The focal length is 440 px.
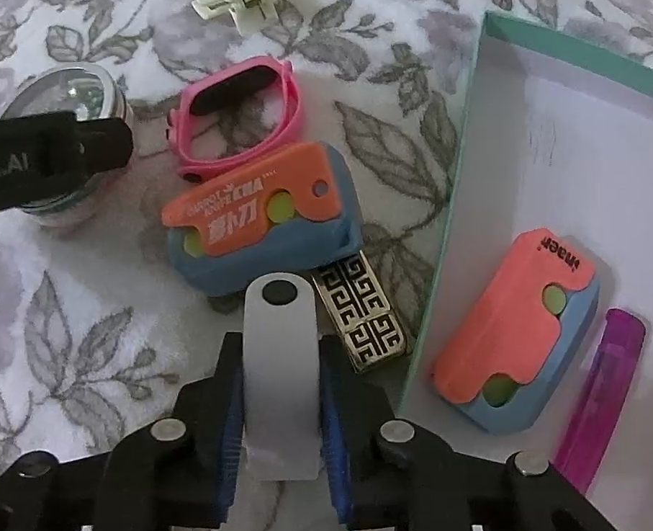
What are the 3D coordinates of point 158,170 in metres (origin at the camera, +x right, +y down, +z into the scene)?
(-0.073, -0.041, 0.180)

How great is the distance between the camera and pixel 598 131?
17.5cm

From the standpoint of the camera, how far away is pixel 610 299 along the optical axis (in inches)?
6.02

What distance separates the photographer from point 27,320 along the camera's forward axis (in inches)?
6.34

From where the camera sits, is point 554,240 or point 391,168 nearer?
point 554,240

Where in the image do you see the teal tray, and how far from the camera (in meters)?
[520, 166], 0.171 meters

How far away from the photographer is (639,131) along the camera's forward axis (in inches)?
6.85

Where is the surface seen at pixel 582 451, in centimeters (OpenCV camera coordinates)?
(9.4, 6.8, 13.1)

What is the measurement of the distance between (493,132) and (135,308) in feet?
0.54

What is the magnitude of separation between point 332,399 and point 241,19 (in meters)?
0.19

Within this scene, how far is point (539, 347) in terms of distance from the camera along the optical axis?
5.17 inches

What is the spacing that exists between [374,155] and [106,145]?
10.4 centimetres

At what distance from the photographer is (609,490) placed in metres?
0.13

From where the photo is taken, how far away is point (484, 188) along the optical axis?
0.17 metres

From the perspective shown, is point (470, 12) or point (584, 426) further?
point (470, 12)

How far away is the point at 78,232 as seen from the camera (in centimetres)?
17.3

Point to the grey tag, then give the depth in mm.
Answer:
(279, 370), 105 mm

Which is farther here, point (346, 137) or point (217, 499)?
point (346, 137)
